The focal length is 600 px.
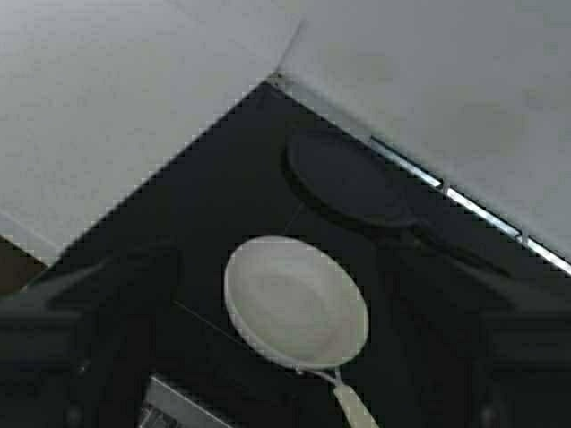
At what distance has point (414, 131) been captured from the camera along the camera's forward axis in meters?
1.055

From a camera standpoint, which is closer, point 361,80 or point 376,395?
point 376,395

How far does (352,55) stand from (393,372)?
0.584 meters

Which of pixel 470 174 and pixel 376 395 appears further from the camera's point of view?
pixel 470 174

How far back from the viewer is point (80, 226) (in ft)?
2.062

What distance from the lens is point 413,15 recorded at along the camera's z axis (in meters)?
0.962

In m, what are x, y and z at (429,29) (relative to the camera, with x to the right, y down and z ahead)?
(0.231, -0.297, 0.964)

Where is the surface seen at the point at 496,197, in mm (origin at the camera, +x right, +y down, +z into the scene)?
(375, -30, 1062)

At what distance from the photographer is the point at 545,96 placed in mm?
951

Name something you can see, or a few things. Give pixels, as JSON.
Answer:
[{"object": "pan", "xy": [296, 303]}]

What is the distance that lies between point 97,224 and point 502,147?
0.693m

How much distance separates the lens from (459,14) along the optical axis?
938 millimetres

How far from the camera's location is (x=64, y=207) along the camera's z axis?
0.640 meters

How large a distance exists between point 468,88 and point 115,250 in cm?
65.1

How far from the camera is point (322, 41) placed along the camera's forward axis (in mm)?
1036

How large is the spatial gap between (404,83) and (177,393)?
687 mm

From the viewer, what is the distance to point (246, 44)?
107.9 centimetres
